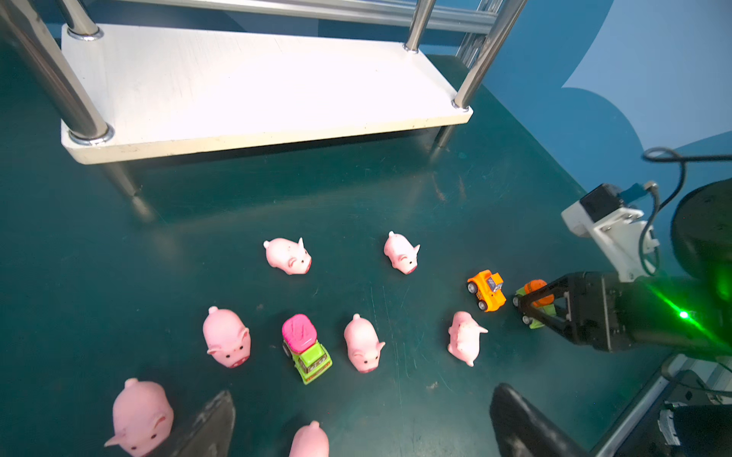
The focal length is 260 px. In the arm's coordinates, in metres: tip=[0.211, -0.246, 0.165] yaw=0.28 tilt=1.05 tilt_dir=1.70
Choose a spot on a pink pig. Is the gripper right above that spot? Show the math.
Pink pig: pixel (141, 410)
Going straight down, the gripper lands at: (311, 416)
Error right in the picture ≈ -0.121 m
Error up in the picture ≈ 0.003 m
Picture right, in the arm's axes = (cos(yaw), sin(yaw)) = (cos(0.28), sin(0.28)) = (0.961, 0.276)
Picture up, in the arm's axes = (-sin(yaw), cos(yaw)) = (-0.276, 0.961)
Move = error right × picture right + error up × picture up = -0.121 × (0.961, 0.276) + 0.003 × (-0.276, 0.961) = (-0.117, -0.031) m
New position = tip + move = (0.211, -0.246) + (-0.117, -0.031) = (0.094, -0.277) m
Distance to move = √((-0.117)² + (-0.031)²) = 0.121 m
Lined up (within 0.02 m)? 0.121 ≥ 0.02, so no
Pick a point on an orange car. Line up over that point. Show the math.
Orange car: pixel (486, 283)
Going straight down, the gripper lands at: (311, 416)
Error right in the picture ≈ 0.194 m
Error up in the picture ≈ 0.128 m
Picture right, in the arm's axes = (cos(yaw), sin(yaw)) = (cos(0.28), sin(0.28)) = (0.961, 0.276)
Picture up, in the arm's axes = (-sin(yaw), cos(yaw)) = (-0.276, 0.961)
Move = error right × picture right + error up × picture up = 0.194 × (0.961, 0.276) + 0.128 × (-0.276, 0.961) = (0.151, 0.177) m
New position = tip + move = (0.211, -0.246) + (0.151, 0.177) = (0.362, -0.069) m
Distance to move = √(0.151² + 0.177²) = 0.233 m
Lined up before moving (within 0.02 m)? 0.233 ≥ 0.02, so no
